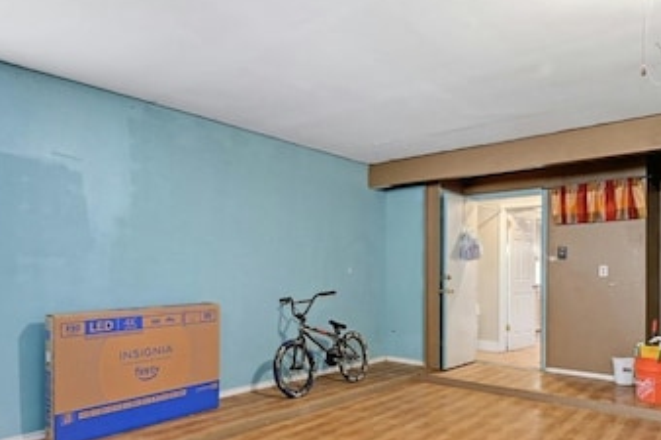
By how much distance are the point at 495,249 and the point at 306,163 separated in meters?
3.62

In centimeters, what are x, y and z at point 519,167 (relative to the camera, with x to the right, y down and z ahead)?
(192, -49, 522)

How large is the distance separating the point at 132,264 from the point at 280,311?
1.76 metres

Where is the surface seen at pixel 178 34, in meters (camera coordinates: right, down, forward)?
(-0.90, -1.05, 2.86)

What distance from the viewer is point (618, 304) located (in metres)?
5.51

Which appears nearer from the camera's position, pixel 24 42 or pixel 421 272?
pixel 24 42

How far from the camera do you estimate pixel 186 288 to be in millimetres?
4163

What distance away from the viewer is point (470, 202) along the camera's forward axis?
6.75 metres

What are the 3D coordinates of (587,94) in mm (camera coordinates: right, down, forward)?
(1950, -917, 3985)

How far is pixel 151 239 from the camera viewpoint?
12.9ft

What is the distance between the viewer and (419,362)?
6057 mm

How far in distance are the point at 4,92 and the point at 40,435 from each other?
238 cm

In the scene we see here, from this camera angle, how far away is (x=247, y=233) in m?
4.77

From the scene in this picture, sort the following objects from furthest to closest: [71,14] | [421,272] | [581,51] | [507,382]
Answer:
1. [421,272]
2. [507,382]
3. [581,51]
4. [71,14]

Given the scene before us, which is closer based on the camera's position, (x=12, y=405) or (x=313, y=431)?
(x=12, y=405)

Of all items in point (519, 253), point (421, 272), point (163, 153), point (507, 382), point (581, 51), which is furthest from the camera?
point (519, 253)

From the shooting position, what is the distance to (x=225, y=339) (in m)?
4.44

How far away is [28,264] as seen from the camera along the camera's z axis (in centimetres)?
318

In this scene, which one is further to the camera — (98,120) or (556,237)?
(556,237)

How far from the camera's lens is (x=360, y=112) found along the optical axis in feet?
14.3

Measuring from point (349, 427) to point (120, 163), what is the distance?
2857 mm

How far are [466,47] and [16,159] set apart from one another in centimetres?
305

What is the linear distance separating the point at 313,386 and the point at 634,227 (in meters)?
3.91
